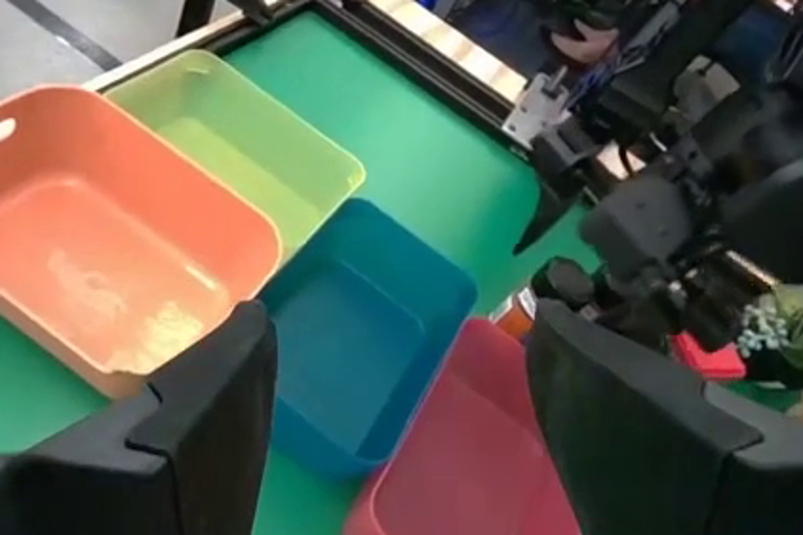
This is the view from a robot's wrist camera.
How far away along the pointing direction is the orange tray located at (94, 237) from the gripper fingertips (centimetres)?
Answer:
32.3
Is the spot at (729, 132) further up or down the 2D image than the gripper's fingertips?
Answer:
Up
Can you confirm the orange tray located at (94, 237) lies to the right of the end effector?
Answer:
No
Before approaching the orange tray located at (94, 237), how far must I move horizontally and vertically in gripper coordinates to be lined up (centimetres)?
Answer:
left: 19.3, down: 10.4
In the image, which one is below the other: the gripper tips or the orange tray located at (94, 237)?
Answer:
The gripper tips
